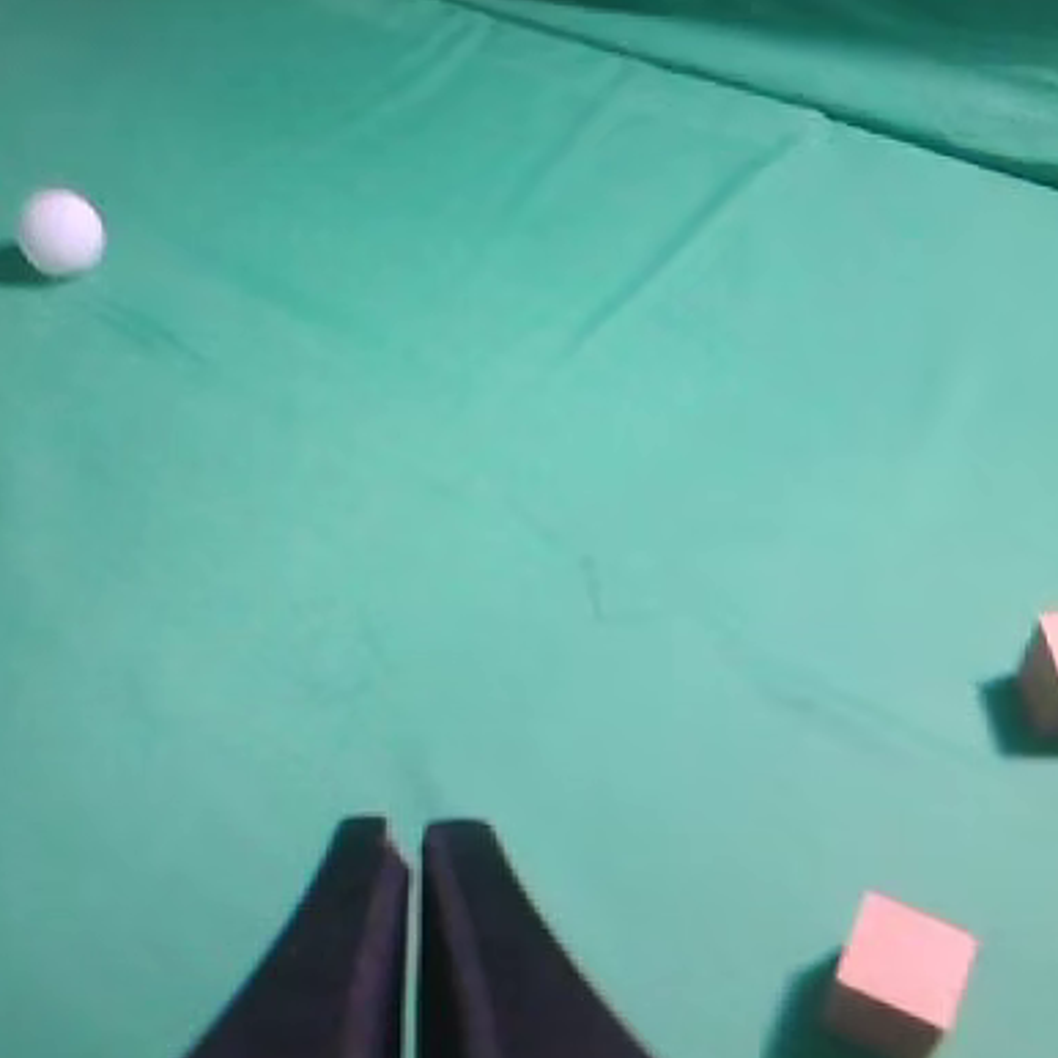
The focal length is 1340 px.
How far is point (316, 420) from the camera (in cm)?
59.7
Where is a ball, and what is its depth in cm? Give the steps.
Pixel: (58, 226)
Edge pixels: (20, 232), (105, 232)
Span in the image = 105 - 20 = 85 px
Actual span ≈ 4.1 cm
Distance = focal length * actual span / span in the image = 1340 * 4.1 / 85 = 64.6 cm
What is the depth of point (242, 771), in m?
0.463
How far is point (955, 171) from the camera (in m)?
0.710
